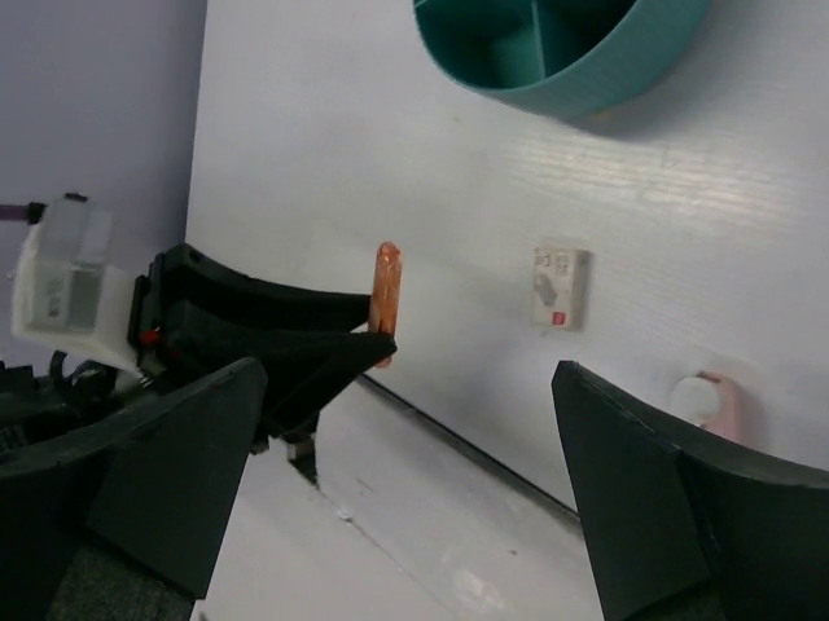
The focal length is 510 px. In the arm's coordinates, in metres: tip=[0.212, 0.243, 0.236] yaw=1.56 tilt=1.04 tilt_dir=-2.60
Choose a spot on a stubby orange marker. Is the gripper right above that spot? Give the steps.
Stubby orange marker: pixel (390, 259)
Where the gripper would land: (656, 325)
Gap right in the image ≈ -0.089 m
Gap up in the image ≈ 0.038 m
Image right, in the arm's axes = (cos(yaw), sin(yaw)) = (cos(1.56), sin(1.56)) = (0.011, 1.000)
Image up, in the arm's axes = (-sin(yaw), cos(yaw)) = (-1.000, 0.011)
Move = gap right * image right + gap up * image up = -0.089 * (0.011, 1.000) + 0.038 * (-1.000, 0.011) = (-0.039, -0.089) m
Goal = tip + move = (0.212, 0.243) + (-0.039, -0.089) = (0.173, 0.154) m
Distance to move = sqrt((-0.039)^2 + (-0.089)^2) = 0.097 m
Lined up (within 0.02 m)? 0.097 >= 0.02, so no
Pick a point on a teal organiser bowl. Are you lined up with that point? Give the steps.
Teal organiser bowl: pixel (591, 71)
Where the gripper would land: (656, 325)
Gap right in the image ≈ -0.004 m
Gap up in the image ≈ 0.128 m
Image right, in the arm's axes = (cos(yaw), sin(yaw)) = (cos(1.56), sin(1.56)) = (0.011, 1.000)
Image up, in the arm's axes = (-sin(yaw), cos(yaw)) = (-1.000, 0.011)
Move = gap right * image right + gap up * image up = -0.004 * (0.011, 1.000) + 0.128 * (-1.000, 0.011) = (-0.128, -0.003) m
Goal = tip + move = (0.212, 0.243) + (-0.128, -0.003) = (0.084, 0.240) m
Distance to move = sqrt((-0.128)^2 + (-0.003)^2) = 0.128 m
Lined up (within 0.02 m)? 0.128 >= 0.02, so no
